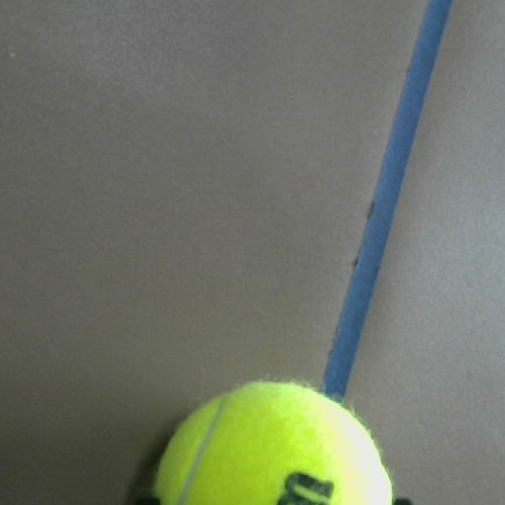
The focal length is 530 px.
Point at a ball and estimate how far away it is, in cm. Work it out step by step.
Location: (270, 447)
Endpoints: (168, 446), (376, 446)
Apparent size = 376 - 168 = 208 px
Real size ≈ 5.7 cm
Depth = focal length · real size / apparent size = 530 · 5.7 / 208 = 14.5 cm
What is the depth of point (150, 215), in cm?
17.3
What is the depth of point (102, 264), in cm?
16.8
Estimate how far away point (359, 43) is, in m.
0.197
